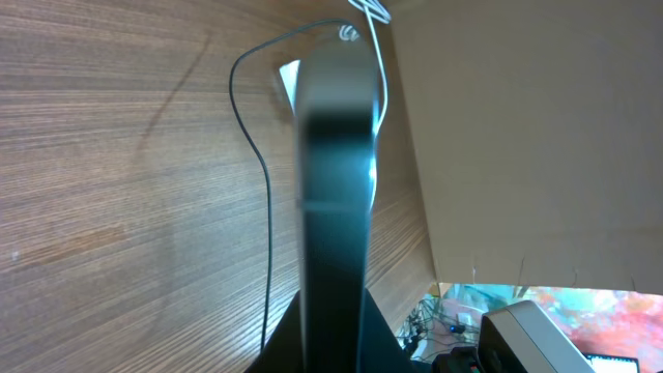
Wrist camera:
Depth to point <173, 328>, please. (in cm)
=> ~38.8 cm
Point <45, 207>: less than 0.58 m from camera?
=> Yep
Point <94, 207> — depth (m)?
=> ~0.340 m
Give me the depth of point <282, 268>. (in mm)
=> ~528 mm
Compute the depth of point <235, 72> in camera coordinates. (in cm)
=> ~49.9 cm
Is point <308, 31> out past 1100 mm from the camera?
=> Nope
